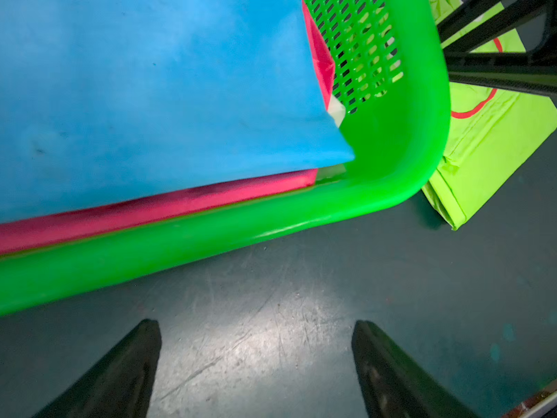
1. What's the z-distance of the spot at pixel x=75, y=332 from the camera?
14.7 cm
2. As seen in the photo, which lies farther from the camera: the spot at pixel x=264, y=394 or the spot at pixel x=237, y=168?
the spot at pixel x=264, y=394
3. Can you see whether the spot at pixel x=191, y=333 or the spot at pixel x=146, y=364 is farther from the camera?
the spot at pixel x=191, y=333
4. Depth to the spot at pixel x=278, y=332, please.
19.3 cm
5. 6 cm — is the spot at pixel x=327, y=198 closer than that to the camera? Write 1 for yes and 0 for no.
0
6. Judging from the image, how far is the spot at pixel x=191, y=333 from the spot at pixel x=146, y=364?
9.6 cm
